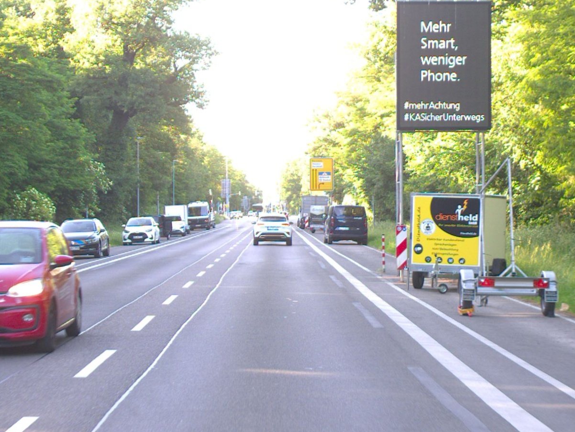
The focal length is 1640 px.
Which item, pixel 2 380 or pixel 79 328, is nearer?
pixel 2 380

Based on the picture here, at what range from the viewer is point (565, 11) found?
148ft

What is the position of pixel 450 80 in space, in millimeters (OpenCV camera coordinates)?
(3899, -3209, 39258)

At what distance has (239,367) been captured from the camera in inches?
629

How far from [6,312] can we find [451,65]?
22897 millimetres

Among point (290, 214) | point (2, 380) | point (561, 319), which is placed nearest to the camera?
point (2, 380)

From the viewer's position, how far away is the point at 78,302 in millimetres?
18889

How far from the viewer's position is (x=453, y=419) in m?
12.2

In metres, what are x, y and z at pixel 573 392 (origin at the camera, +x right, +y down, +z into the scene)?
(2.50, 1.53, 14.34)

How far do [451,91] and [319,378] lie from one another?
24.8 meters

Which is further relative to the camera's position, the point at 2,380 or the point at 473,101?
the point at 473,101

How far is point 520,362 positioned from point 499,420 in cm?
505

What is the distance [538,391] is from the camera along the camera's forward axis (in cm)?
1436

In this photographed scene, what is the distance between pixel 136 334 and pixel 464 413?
815 cm

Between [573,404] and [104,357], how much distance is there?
5.60 metres

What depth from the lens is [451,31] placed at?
39.2 metres

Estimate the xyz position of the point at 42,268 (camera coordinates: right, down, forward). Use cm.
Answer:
(-276, 58, 1844)

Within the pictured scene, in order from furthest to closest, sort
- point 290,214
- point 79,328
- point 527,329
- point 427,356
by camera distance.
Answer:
point 290,214
point 527,329
point 79,328
point 427,356

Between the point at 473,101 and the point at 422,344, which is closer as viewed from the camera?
the point at 422,344

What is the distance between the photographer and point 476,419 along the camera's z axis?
40.2 ft

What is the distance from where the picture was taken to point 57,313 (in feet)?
59.5

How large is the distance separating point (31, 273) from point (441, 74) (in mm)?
22316

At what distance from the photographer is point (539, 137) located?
202 feet
